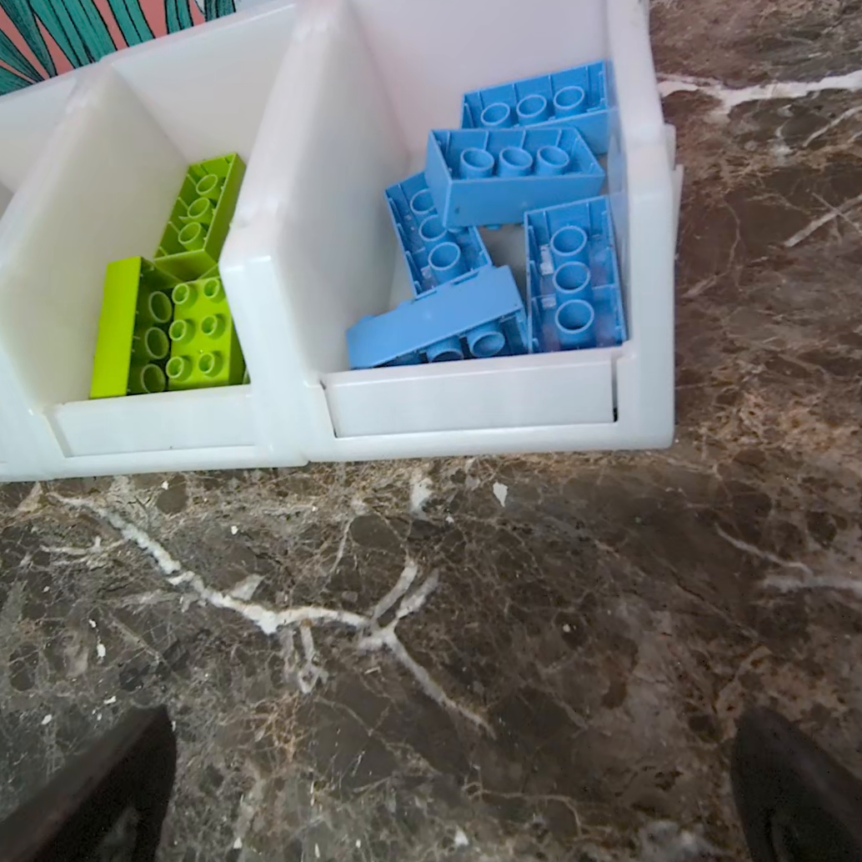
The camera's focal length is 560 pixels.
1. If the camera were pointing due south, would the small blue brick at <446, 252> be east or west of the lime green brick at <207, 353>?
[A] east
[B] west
B
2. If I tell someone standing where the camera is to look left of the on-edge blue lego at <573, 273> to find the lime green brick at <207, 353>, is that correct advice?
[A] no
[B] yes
B
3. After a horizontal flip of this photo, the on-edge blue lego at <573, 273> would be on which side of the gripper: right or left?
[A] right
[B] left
B
